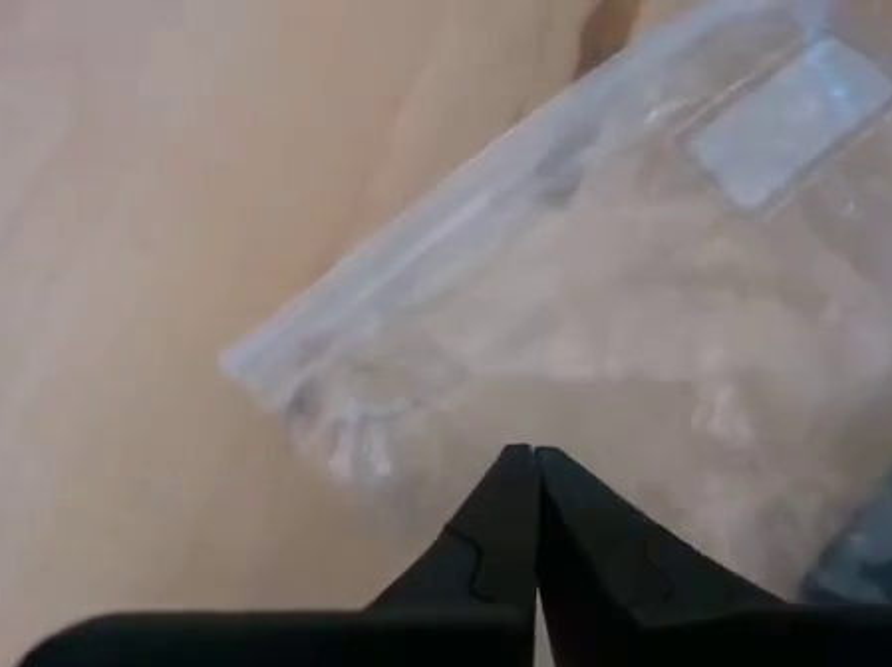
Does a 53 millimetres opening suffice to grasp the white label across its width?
Yes
